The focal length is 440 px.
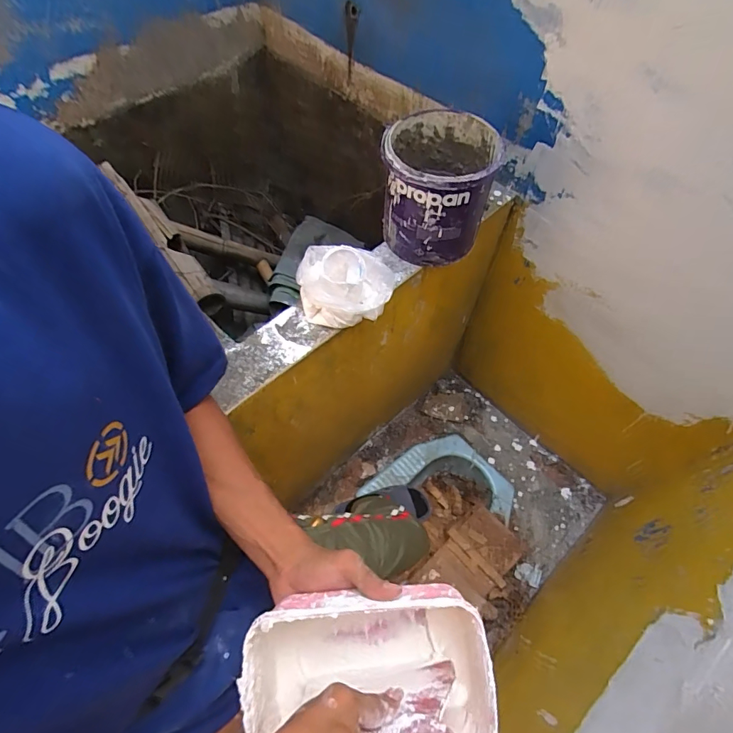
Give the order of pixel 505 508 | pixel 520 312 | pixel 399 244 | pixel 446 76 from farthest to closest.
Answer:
1. pixel 505 508
2. pixel 520 312
3. pixel 446 76
4. pixel 399 244

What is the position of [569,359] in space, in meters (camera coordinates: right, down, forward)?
(0.502, -0.018, 1.083)

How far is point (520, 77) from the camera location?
0.799 meters

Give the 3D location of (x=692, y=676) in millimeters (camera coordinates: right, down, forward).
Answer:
(365, 347, 490)

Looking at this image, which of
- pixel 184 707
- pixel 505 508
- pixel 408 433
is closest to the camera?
pixel 184 707

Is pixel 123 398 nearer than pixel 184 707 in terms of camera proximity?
Yes

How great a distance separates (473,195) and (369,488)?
34.84 inches

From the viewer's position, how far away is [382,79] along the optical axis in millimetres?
965

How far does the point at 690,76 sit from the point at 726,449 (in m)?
0.686

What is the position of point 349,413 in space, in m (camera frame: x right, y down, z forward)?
(-0.041, 0.110, 1.019)

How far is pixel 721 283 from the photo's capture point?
74.0 cm

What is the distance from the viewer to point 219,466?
431 millimetres

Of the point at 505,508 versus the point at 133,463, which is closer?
the point at 133,463

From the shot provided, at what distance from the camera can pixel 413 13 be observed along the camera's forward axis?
0.889 m

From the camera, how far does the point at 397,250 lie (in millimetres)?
807

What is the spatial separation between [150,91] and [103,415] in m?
1.109

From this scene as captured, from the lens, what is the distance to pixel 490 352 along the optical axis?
1.271 metres

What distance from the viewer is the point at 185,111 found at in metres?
1.122

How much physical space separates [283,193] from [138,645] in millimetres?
1442

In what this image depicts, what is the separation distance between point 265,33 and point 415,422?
1.157 m

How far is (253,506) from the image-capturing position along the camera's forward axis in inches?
16.93

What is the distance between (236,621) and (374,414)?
73.0cm

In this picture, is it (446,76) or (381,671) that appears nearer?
(381,671)
